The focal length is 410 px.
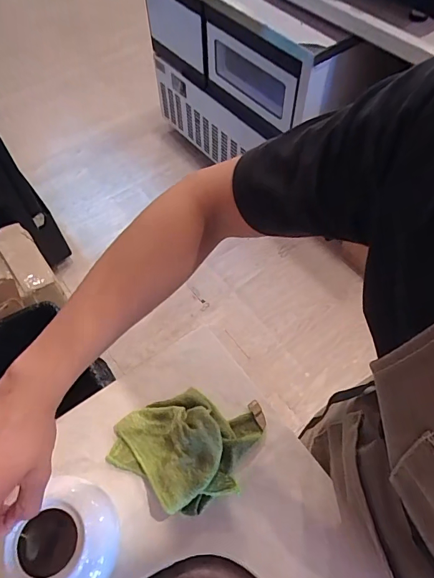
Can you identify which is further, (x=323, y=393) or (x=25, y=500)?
(x=323, y=393)

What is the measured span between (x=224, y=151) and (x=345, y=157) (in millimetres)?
1787

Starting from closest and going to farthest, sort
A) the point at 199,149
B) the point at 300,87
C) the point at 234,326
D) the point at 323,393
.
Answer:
1. the point at 300,87
2. the point at 323,393
3. the point at 234,326
4. the point at 199,149

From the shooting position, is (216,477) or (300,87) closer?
(216,477)

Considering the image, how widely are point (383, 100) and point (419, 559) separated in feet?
1.301

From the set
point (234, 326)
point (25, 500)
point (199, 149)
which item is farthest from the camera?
point (199, 149)

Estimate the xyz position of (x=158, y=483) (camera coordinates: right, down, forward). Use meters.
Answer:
(-0.069, 0.231, 0.487)

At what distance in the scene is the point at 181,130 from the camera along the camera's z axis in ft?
7.014

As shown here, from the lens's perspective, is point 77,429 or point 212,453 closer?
point 212,453

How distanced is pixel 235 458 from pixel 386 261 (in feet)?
1.099

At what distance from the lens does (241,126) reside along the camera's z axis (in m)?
1.618

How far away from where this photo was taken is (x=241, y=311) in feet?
5.378

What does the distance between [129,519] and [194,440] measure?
12.2 cm

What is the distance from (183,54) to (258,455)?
1.837 meters

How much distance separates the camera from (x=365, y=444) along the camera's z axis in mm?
435

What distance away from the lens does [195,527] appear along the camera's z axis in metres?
0.486

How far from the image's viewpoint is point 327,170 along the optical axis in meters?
0.295

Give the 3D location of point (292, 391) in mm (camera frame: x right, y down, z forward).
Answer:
(267, 365, 1459)

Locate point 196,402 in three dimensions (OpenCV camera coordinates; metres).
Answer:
(-0.027, 0.149, 0.540)

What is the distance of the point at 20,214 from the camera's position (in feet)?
4.890

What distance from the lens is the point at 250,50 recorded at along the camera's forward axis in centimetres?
130.2

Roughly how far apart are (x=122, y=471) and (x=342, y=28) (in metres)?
1.257

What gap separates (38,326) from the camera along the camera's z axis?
106.8 centimetres
